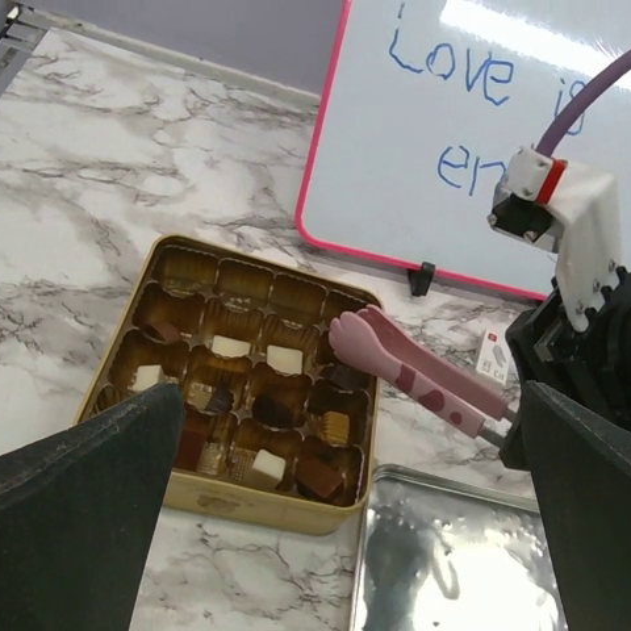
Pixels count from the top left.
[request] How far laterally do the gripper fingers have to travel to be aligned with the gold tin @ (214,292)?
(A) 11.6 centimeters right
(B) 11.6 centimeters left
[reply] (B) 11.6 centimeters left
[request] Teleop check — nudging the hand 50 centimeters forward, would it still be short of the gold tin?
(A) Yes
(B) No
[reply] (B) No
